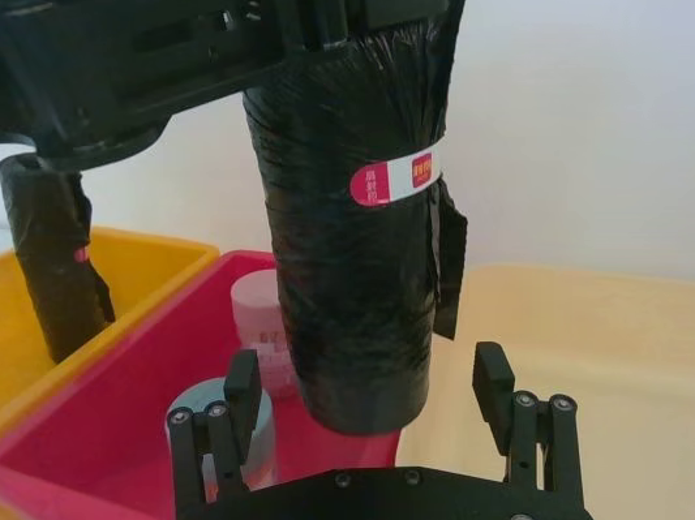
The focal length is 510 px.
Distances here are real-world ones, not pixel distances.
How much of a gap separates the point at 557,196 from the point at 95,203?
48.7cm

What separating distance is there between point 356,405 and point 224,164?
1.292ft

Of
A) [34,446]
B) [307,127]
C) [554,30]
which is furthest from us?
[554,30]

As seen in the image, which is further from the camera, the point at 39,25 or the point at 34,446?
the point at 34,446

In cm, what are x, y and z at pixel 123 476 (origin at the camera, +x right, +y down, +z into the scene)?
(-13.6, 13.1, 31.0)

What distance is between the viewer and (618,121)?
1.185 ft

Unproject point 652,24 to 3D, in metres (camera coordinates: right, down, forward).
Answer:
(0.202, -0.156, 0.333)

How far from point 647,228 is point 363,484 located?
37.9cm

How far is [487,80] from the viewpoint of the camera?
377mm

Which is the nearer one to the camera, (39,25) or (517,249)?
(39,25)

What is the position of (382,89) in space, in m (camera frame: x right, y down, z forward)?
(0.008, -0.039, 0.117)

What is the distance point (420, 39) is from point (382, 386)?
92 mm

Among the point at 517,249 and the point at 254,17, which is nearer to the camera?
the point at 254,17

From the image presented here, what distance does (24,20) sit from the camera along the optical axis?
7.6 centimetres

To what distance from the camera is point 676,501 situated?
11.66 inches

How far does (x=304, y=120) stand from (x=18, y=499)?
21.5 centimetres

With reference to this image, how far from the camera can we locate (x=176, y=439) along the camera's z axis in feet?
0.409

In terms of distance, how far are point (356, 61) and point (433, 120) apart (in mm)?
22

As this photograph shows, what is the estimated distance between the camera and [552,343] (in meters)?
0.393

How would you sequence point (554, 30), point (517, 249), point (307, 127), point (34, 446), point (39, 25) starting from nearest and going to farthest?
1. point (39, 25)
2. point (307, 127)
3. point (34, 446)
4. point (554, 30)
5. point (517, 249)

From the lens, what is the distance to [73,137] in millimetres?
84

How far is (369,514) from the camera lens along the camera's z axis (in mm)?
91

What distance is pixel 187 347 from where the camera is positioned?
36.9cm
